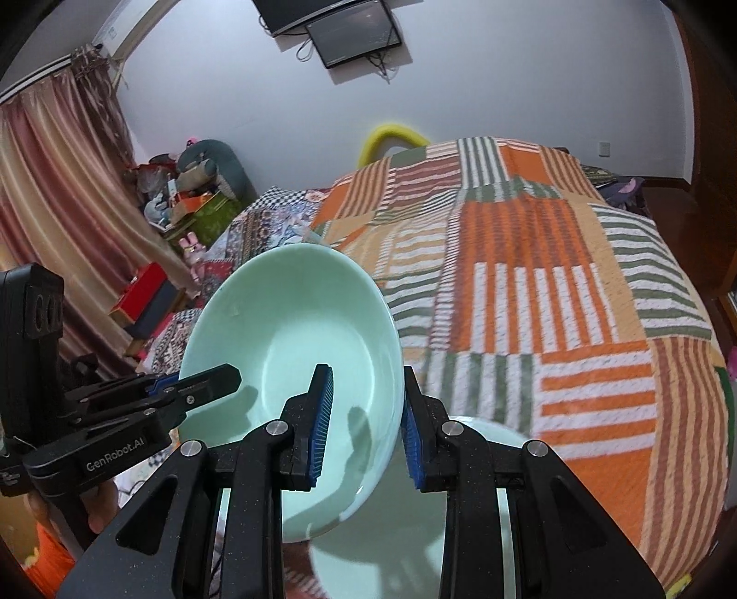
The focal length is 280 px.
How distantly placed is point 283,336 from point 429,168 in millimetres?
630

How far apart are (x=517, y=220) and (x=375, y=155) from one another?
51.04 inches

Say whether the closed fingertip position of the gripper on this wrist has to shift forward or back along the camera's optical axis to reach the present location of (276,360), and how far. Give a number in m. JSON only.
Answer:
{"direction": "forward", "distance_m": 0.046}

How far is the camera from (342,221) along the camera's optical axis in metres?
0.67

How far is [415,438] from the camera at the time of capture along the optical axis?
0.08 metres

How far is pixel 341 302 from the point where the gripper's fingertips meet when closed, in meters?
0.05

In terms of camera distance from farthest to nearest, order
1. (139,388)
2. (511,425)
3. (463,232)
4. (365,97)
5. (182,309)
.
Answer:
(365,97)
(182,309)
(463,232)
(511,425)
(139,388)

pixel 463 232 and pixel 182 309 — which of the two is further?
pixel 182 309

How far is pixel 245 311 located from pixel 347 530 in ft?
0.61

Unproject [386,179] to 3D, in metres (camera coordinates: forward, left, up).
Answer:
(0.704, -0.068, 0.336)

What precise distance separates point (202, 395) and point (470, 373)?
0.684 feet

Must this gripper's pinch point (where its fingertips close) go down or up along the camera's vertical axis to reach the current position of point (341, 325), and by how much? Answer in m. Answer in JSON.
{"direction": "up", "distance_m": 0.026}

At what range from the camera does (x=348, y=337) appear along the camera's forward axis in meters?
0.15

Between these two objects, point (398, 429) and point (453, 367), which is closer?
point (398, 429)

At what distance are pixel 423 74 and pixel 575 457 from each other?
1.52 metres

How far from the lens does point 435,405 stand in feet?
0.30

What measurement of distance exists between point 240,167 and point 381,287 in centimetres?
154.5

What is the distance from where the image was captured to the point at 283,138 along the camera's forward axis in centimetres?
139.7

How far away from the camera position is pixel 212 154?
1.38 metres

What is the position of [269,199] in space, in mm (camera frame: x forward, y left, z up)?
(968, 337, 397)

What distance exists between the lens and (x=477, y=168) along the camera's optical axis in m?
0.56

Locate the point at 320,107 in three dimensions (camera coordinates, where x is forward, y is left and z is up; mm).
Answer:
(1235, 214, 1058)

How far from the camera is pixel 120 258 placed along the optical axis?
125.0cm

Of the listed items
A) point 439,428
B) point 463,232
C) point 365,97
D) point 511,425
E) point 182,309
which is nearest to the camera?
point 439,428

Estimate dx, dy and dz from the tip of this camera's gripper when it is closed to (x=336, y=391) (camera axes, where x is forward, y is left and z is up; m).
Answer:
(0.020, 0.014, -0.010)

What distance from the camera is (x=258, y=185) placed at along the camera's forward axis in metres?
1.65

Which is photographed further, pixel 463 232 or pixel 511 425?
pixel 463 232
